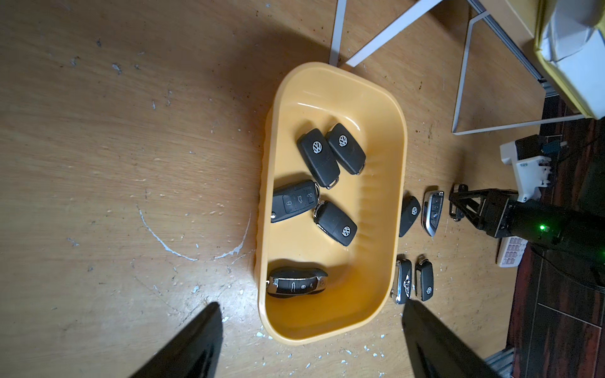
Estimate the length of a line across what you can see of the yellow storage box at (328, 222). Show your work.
Real size ≈ 25.2 cm
Edges: (320, 339), (340, 69)
Apparent size = √((340 − 320)² + (339 − 69)²) = 271 px
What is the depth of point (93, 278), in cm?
17.8
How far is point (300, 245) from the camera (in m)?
0.268
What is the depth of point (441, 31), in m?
0.375
